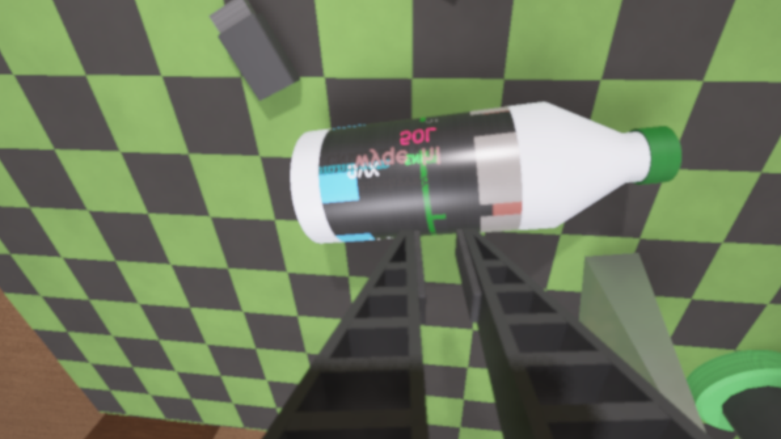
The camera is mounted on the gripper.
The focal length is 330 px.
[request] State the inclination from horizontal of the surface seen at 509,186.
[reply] ~12°
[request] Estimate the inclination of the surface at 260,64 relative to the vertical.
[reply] ~90°
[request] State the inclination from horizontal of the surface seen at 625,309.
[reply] ~90°
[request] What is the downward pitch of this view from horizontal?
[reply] ~55°
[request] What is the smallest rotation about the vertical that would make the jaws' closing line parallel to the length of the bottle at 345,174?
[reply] ~8°
